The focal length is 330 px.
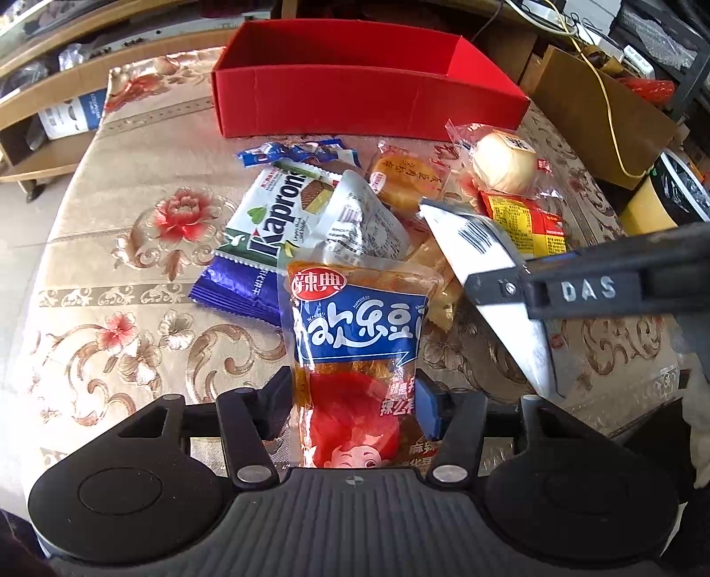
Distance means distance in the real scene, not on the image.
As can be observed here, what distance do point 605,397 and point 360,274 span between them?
8.26 inches

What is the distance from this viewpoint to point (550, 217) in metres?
0.224

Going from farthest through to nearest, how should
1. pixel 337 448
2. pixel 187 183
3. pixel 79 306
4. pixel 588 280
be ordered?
pixel 187 183, pixel 79 306, pixel 337 448, pixel 588 280

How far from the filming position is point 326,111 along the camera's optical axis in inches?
9.71

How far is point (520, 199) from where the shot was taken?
0.812 ft

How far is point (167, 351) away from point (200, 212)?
101mm

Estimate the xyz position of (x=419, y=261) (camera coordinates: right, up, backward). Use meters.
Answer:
(0.040, 0.024, -0.206)

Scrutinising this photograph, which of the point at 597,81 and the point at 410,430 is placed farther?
the point at 597,81

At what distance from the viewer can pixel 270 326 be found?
0.592ft

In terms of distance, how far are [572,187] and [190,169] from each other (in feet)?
1.244

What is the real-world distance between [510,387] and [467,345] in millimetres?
39

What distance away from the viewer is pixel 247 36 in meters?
0.282

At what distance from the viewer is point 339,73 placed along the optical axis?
213 millimetres

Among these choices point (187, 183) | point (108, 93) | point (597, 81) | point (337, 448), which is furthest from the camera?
point (597, 81)

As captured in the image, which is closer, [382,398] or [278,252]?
[382,398]

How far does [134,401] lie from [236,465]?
131 mm

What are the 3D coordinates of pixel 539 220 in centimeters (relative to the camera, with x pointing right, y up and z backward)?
(14.3, 6.1, -22.3)

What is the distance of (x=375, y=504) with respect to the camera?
52mm

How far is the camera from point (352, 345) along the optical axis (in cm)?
14.0

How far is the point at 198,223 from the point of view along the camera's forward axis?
0.206 meters

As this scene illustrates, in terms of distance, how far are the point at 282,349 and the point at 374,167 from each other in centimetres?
14.3

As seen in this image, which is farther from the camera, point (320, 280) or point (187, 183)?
point (187, 183)

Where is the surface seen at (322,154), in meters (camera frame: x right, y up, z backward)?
(-0.022, 0.102, -0.218)
